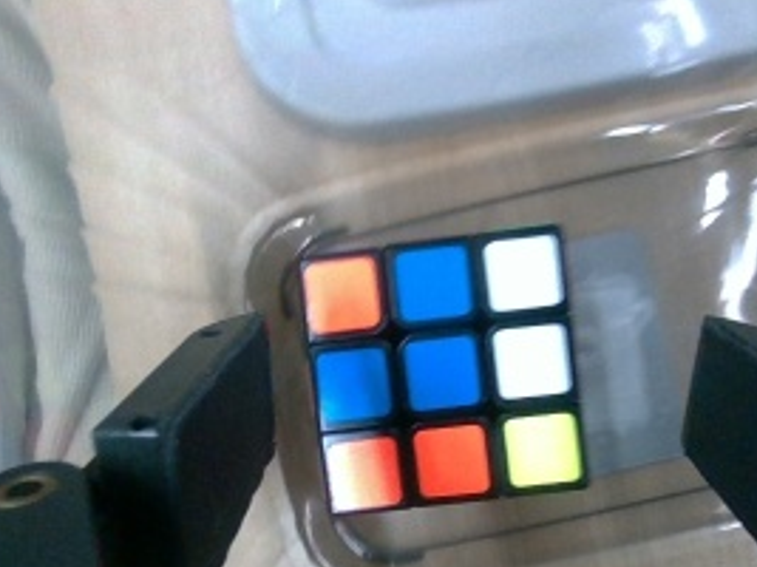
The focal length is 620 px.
the colour cube seen at (438, 316) aperture needed (millimeters): 55
lens-to-colour cube seen at (438, 316) distance (millimeters): 131
